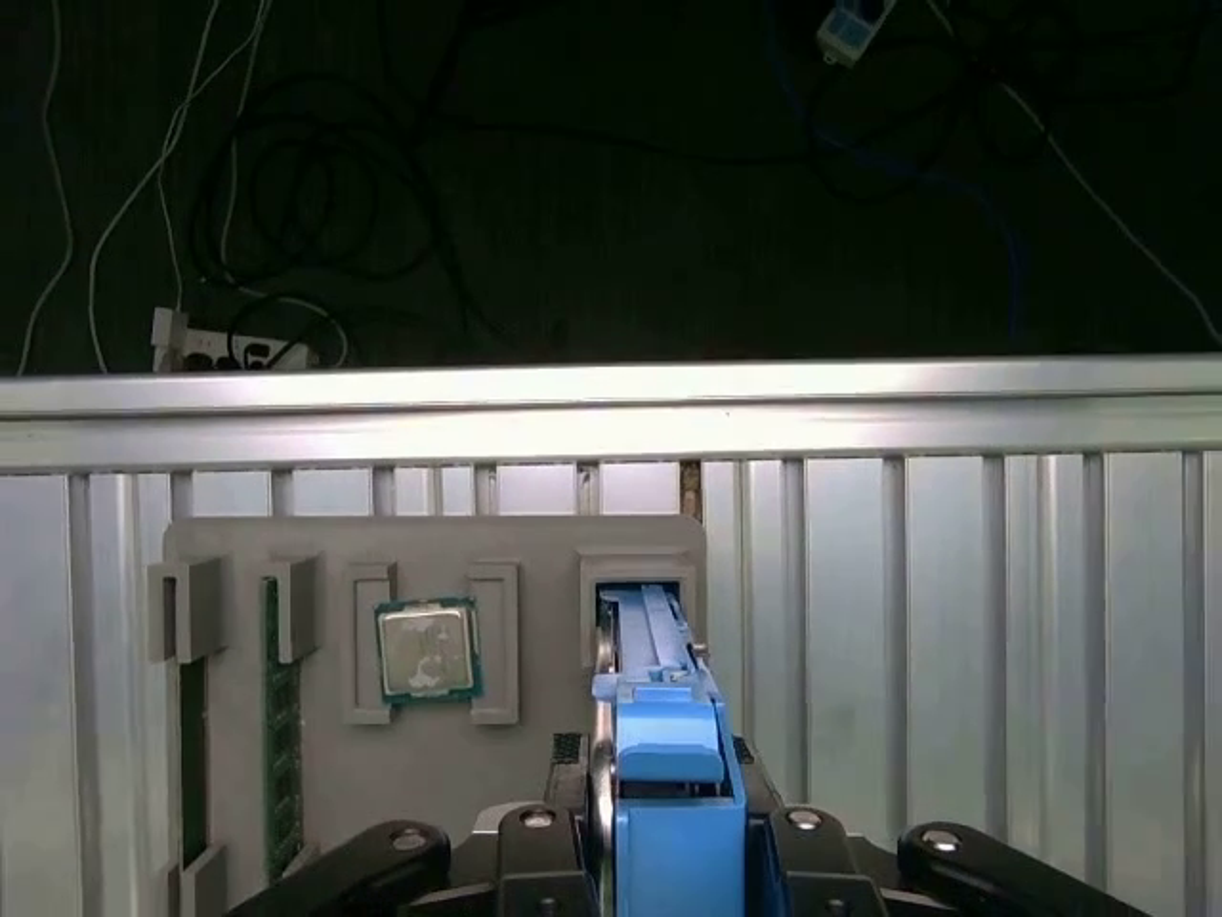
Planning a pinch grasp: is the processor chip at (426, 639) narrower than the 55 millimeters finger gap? yes
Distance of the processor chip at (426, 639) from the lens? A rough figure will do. ~0.27 meters
